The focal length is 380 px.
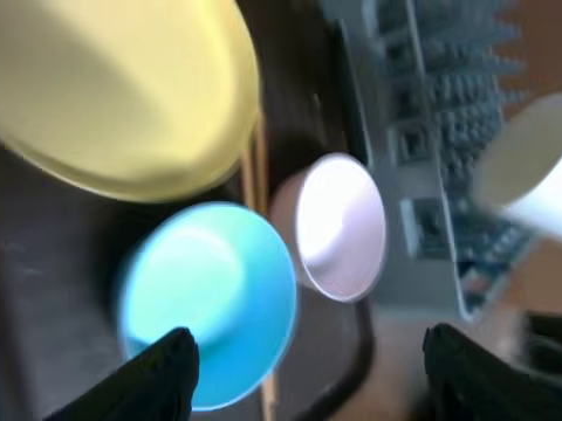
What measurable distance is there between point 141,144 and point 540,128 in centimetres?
24.2

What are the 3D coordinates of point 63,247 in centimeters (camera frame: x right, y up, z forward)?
(-12.1, -2.1, 22.0)

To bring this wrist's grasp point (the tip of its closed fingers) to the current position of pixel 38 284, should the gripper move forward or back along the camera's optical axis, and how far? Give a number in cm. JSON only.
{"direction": "forward", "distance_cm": 11.5}

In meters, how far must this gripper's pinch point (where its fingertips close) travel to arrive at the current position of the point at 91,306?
0.176

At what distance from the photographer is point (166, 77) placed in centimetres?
26.6

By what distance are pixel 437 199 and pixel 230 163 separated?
0.194 metres

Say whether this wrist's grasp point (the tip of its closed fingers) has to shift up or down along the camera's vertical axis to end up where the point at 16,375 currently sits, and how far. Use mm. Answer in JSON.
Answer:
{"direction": "down", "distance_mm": 50}

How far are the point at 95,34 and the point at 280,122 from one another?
155 millimetres

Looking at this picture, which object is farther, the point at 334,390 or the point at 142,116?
the point at 334,390

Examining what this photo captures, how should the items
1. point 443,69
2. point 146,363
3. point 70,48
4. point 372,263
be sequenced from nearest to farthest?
1. point 146,363
2. point 70,48
3. point 372,263
4. point 443,69

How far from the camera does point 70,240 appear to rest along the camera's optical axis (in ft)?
0.730

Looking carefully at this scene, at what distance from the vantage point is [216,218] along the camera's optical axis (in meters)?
0.249

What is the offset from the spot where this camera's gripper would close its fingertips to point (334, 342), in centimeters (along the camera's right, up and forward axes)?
(4.7, -9.5, 27.2)

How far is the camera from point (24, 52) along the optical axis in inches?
8.39

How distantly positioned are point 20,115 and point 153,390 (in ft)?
0.625

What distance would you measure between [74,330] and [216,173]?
0.126m

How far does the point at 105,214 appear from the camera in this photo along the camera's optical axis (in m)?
0.236

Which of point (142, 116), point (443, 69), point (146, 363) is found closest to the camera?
point (146, 363)

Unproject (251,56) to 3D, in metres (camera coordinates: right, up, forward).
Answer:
(-0.022, 0.118, 0.293)

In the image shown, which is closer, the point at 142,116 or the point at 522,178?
the point at 522,178

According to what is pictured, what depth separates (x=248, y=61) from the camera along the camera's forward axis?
11.53 inches

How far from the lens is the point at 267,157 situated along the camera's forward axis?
32.6 centimetres

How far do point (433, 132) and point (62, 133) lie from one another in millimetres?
281

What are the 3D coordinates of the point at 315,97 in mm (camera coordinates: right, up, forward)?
(35, 111, 373)

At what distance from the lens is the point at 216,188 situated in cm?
29.0

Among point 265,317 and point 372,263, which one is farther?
point 372,263

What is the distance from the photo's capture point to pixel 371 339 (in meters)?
0.398
